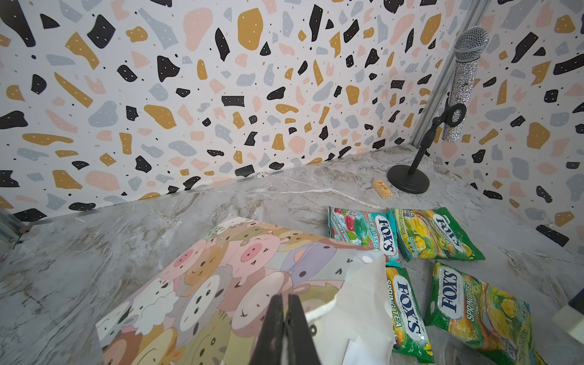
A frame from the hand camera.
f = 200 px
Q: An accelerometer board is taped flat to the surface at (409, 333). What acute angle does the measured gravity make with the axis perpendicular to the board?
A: 15 degrees
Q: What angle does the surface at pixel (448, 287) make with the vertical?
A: 73 degrees
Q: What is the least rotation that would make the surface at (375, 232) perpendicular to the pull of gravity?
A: 10 degrees
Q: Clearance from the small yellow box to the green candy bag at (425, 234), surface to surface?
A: 7.4 centimeters
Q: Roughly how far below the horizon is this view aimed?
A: 40 degrees
